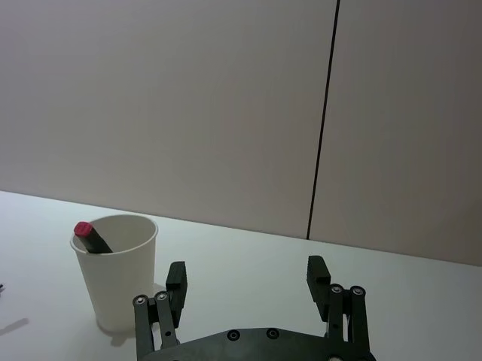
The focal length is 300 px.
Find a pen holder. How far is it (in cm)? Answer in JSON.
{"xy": [117, 276], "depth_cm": 29.6}
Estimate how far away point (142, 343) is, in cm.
11.5
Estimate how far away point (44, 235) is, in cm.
51.7
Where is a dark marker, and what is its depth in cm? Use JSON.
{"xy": [94, 244], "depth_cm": 27.6}
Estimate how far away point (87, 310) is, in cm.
36.5
